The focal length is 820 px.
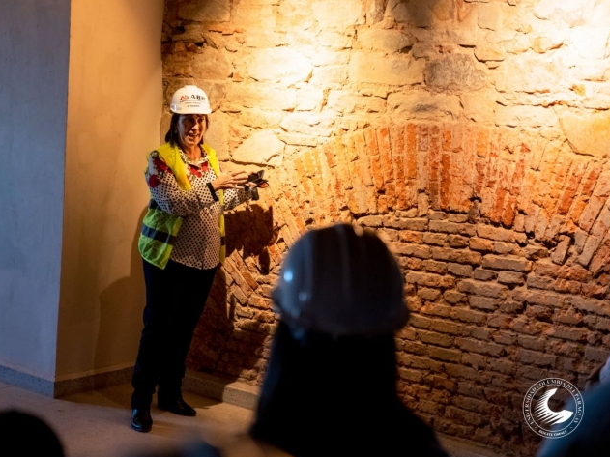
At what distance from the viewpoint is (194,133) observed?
4616mm

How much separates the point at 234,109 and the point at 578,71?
6.84ft

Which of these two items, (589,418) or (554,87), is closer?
(589,418)

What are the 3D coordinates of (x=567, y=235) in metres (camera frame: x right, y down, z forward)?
(1.27, 0.03, 3.97)

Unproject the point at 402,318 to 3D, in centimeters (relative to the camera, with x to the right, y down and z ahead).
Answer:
(20, 18, 165)

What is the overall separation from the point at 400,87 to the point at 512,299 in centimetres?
128

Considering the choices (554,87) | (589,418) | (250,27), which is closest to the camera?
(589,418)

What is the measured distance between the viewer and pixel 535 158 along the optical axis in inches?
159

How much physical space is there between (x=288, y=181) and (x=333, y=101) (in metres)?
0.54

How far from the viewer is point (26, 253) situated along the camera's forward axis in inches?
196

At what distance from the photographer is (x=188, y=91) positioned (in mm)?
4621

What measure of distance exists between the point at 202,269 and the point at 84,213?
0.89 m

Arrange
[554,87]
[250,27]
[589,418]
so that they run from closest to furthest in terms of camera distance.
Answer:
[589,418], [554,87], [250,27]

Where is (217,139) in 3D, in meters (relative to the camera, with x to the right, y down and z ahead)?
(-0.56, -0.56, 5.15)

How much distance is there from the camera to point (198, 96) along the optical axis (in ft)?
15.2

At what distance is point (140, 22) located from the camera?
5.17 metres

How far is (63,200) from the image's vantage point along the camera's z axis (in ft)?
15.7

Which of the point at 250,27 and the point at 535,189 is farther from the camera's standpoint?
the point at 250,27

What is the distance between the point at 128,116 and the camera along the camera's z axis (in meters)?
5.15

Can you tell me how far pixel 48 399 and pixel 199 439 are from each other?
3869 millimetres

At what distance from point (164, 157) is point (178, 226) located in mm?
389

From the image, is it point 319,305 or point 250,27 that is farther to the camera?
point 250,27

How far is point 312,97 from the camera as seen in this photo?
4769 mm
